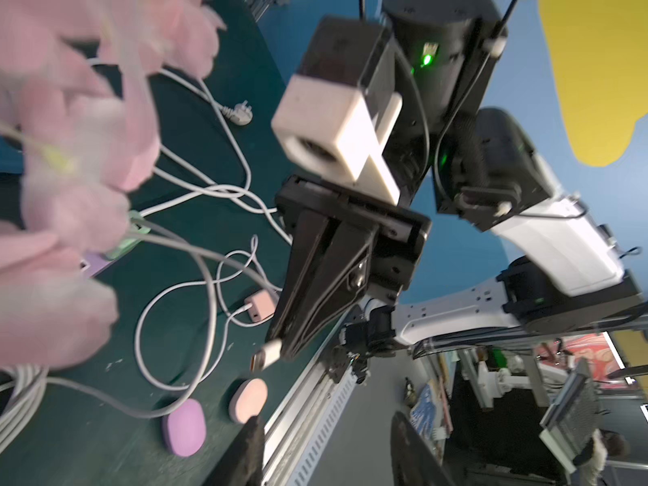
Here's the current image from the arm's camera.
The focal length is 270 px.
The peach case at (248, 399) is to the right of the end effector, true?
No
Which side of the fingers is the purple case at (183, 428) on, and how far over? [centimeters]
Left by 16.9 centimeters
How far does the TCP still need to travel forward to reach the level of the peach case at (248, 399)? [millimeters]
201 millimeters
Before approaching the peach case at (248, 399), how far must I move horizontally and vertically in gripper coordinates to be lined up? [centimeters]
Left by 11.2 centimeters, then down by 24.6 centimeters
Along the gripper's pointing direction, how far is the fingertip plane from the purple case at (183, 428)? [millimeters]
143 millimeters
